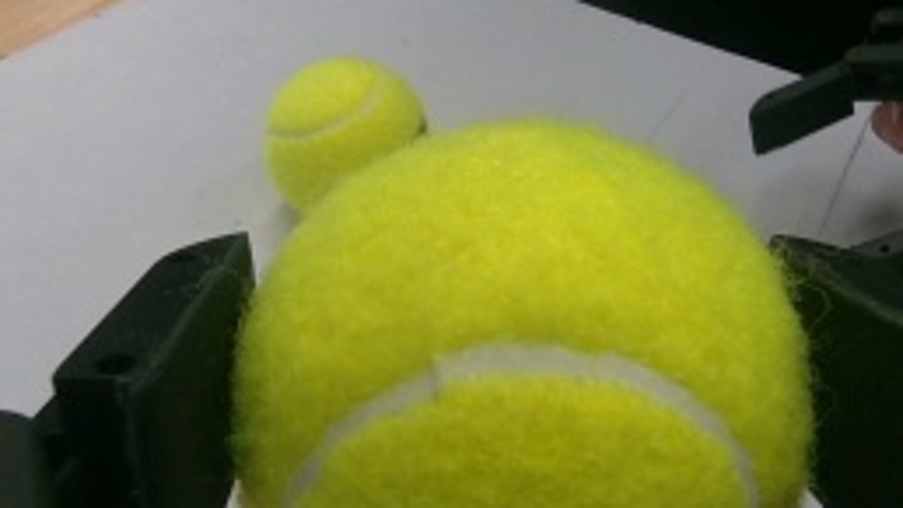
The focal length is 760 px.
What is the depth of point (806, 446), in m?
0.087
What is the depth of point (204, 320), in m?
0.090
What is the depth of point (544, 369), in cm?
7.2
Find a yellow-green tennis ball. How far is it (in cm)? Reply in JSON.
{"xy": [523, 369], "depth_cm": 7.2}
